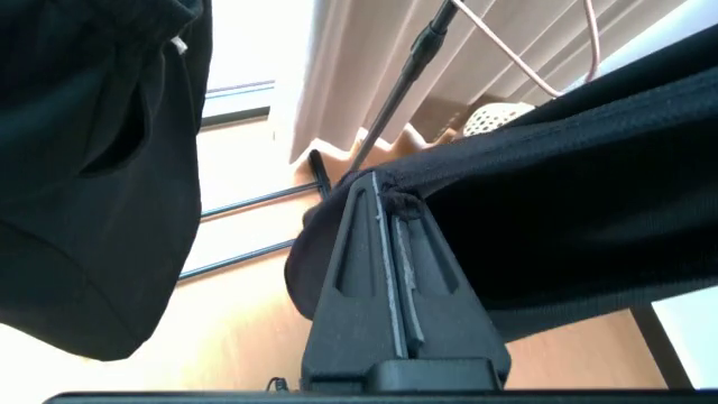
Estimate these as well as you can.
lens-to-surface at (666, 324) distance: 1.29 m
the surface at (634, 315) distance from viewpoint: 1.39 m
Euclidean the surface at (389, 143)–the surface at (666, 324): 1.18 m
estimated depth of the surface at (237, 93): 1.23 m
closer to viewer the surface at (606, 343) vs the surface at (486, 118): the surface at (486, 118)
